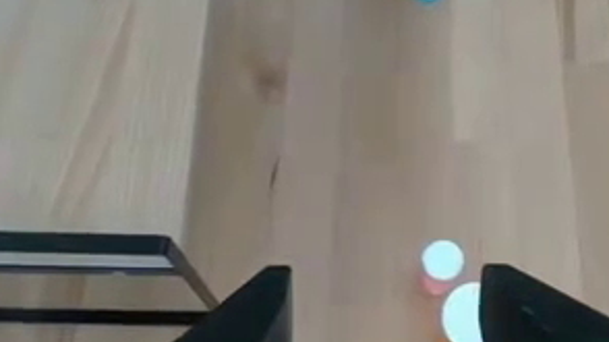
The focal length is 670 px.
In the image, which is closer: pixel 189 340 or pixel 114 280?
pixel 189 340

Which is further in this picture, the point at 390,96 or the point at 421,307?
the point at 390,96

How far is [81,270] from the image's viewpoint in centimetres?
36.0

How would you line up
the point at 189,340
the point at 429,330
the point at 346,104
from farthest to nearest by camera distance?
the point at 346,104 → the point at 429,330 → the point at 189,340

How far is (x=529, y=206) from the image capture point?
0.530 m

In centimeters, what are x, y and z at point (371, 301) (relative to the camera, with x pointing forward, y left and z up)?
(50.7, -5.2, -9.9)

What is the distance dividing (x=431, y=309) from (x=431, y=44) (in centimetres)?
23.8

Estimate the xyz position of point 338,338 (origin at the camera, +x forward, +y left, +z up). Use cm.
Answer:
(49.7, -2.6, -12.5)

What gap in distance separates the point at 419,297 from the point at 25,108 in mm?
306

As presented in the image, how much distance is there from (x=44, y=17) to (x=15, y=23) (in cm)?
2.0

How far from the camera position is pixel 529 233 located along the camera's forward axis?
20.52 inches

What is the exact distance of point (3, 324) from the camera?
0.514 metres

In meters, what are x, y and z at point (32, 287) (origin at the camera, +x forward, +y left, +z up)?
(0.525, 0.212, -0.091)

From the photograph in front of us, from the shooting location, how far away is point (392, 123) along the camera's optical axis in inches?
22.33

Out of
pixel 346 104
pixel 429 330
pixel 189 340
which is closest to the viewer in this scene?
pixel 189 340

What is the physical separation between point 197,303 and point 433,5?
0.339 meters

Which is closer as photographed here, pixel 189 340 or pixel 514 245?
pixel 189 340

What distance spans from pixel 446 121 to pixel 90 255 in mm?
331

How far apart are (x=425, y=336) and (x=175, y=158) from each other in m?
0.231

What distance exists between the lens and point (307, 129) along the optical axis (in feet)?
1.867

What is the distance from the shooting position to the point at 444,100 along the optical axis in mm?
573

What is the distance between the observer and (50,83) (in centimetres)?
42.7

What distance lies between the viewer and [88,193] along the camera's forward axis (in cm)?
39.4
